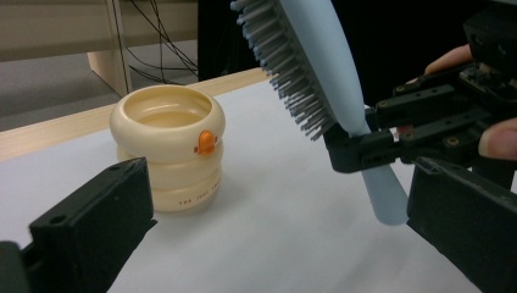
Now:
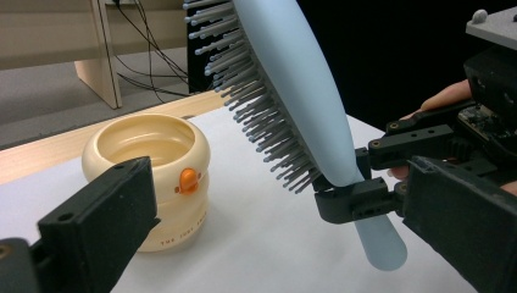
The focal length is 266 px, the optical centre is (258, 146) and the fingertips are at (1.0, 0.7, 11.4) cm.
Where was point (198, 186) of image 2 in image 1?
[214, 149]
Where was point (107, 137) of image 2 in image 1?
[132, 105]
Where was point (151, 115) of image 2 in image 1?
[172, 87]
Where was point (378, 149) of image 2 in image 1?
[385, 108]
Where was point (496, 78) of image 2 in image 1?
[492, 32]
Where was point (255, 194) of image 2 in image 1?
[266, 167]
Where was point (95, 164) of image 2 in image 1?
[122, 126]
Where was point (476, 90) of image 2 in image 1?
[474, 49]
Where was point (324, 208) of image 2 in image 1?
[336, 157]
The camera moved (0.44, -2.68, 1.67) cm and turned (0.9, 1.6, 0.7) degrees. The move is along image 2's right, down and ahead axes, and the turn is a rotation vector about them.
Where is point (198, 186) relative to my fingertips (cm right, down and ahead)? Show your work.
In image 1: (214, 149)
Lens distortion: small
With the camera's turn undone = (214, 149) rotated by (-0.9, -1.6, -0.7) degrees = (206, 154)
Shift in y = 154 - 186 = -32 px
Pixels from centre = 154 - 146 = 8 px
Depth = (focal length · move down - pixels from centre · move ahead) / shift = (266 · (-2.68) - 8 · 1.67) / (-32) = (-712.88 - 13.36) / (-32) = -726.24 / (-32) = 22.7 cm
Right of the camera = (x - centre x) · depth / focal length = (198 - 258) · 22.7 / 266 = -5.1 cm
Down from the camera = (y - centre y) · depth / focal length = (186 - 146) · 22.7 / 266 = 3.4 cm
From the fingertips = (right, down, depth) - fingertips = (-5.1, 3.4, 22.7) - (1.0, 0.7, 11.4) = (-6.1, 2.7, 11.3) cm
If I closed now, would that point be between the fingertips? no
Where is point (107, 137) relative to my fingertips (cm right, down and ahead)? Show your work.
In image 1: (132, 105)
Lens distortion: small
With the camera's turn undone = (132, 105) rotated by (-0.9, -1.6, -0.7) degrees = (123, 110)
Shift in y = 110 - 137 = -27 px
Pixels from centre = 110 - 146 = -36 px
Depth = (focal length · move down - pixels from centre · move ahead) / shift = (266 · (-2.68) - (-36) · 1.67) / (-27) = (-712.88 - (-60.12)) / (-27) = -652.76 / (-27) = 24.2 cm
Right of the camera = (x - centre x) · depth / focal length = (107 - 258) · 24.2 / 266 = -13.7 cm
Down from the camera = (y - centre y) · depth / focal length = (137 - 146) · 24.2 / 266 = -0.8 cm
From the fingertips = (right, down, depth) - fingertips = (-13.7, -0.8, 24.2) - (1.0, 0.7, 11.4) = (-14.7, -1.5, 12.8) cm
If I closed now, would that point be between the fingertips? no
